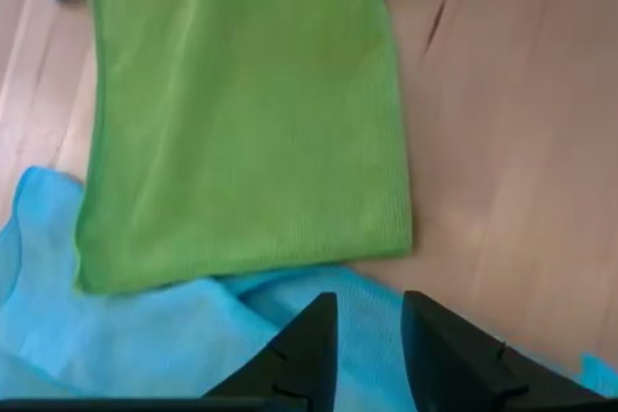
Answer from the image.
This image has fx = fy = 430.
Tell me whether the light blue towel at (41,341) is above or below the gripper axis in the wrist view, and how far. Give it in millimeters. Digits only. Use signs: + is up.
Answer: -92
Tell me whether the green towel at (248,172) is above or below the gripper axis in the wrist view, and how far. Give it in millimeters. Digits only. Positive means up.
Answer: 13
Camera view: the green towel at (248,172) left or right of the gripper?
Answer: left
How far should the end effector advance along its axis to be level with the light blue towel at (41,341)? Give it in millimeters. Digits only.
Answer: 126
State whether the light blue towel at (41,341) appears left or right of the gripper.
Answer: left
